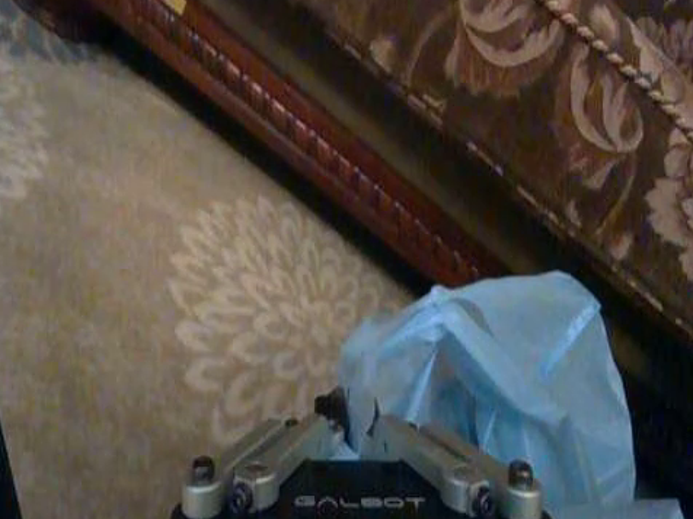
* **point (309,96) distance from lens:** 71.9 cm
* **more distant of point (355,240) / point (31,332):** point (355,240)
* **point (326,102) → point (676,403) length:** 76.3 cm
